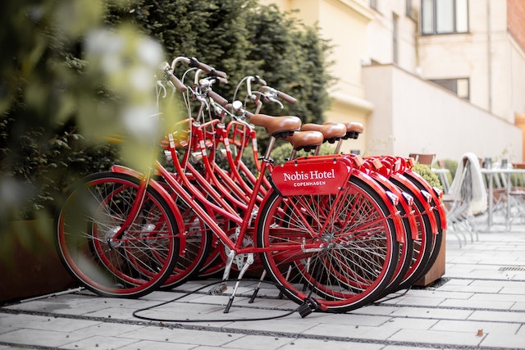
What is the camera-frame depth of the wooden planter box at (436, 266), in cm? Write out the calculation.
Edge pixels: (446, 230), (416, 286)
Physical size across the line of sight ~ 43.4 cm
Size in the image = sqrt((446 - 416)**2 + (286 - 230)**2) = 64 px
Focal length ~ 770 px
Distance from the camera = focal length * physical size / size in the image = 770 * 43.4 / 64 = 522.2 cm
